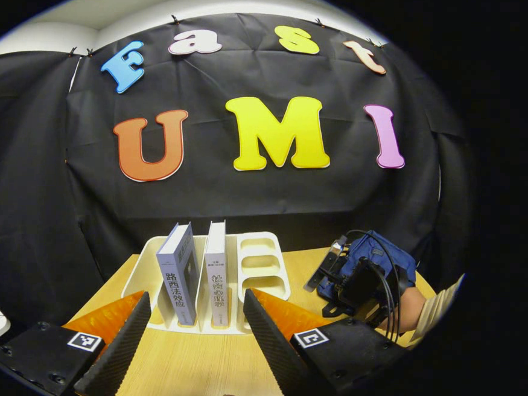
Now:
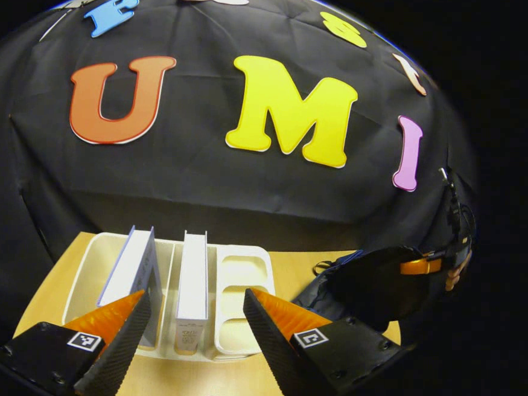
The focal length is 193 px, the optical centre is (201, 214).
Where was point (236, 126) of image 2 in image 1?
[239, 154]
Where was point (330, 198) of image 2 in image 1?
[328, 194]
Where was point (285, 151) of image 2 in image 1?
[278, 165]
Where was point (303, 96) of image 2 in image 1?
[280, 120]
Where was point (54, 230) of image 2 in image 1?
[107, 255]
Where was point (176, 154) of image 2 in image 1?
[201, 181]
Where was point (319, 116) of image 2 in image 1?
[296, 132]
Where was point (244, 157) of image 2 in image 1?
[249, 175]
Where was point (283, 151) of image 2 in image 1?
[277, 165]
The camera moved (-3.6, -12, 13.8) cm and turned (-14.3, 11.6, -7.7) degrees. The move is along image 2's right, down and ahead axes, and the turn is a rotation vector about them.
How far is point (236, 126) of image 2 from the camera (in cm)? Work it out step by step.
Same point in image 1: (239, 154)
Lens distortion: too large to triangulate
Depth ≈ 38.4 cm
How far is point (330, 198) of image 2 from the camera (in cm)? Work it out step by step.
Same point in image 1: (328, 194)
Lens distortion: too large to triangulate
Depth ≈ 45.4 cm
